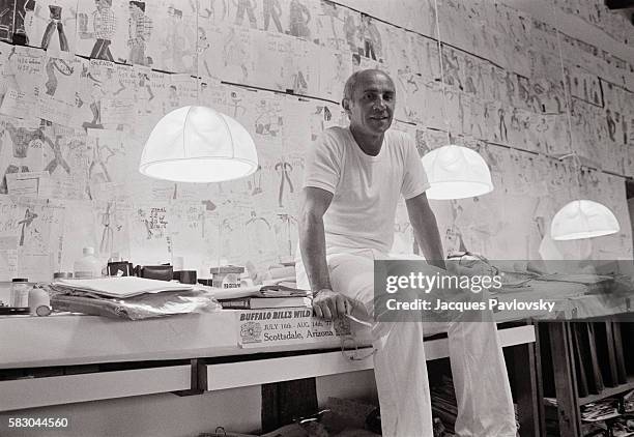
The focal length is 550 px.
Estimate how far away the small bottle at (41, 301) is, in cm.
183.0
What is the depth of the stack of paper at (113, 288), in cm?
143.4
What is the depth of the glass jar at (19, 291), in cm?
209.6
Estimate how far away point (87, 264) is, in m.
2.166
